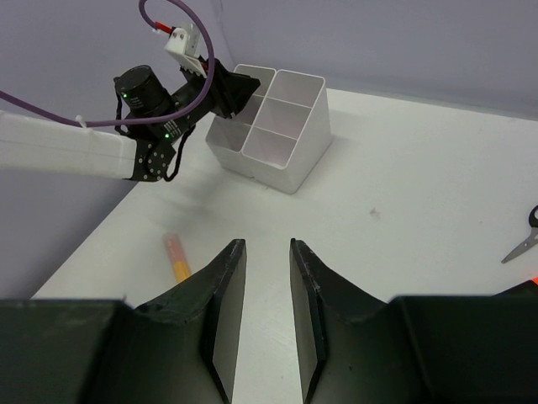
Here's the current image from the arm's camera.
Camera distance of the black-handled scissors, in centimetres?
~41.4 cm
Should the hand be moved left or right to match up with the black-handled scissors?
Right
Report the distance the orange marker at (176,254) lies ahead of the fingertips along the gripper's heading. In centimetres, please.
~21.6 cm
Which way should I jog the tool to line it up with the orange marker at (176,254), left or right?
Left
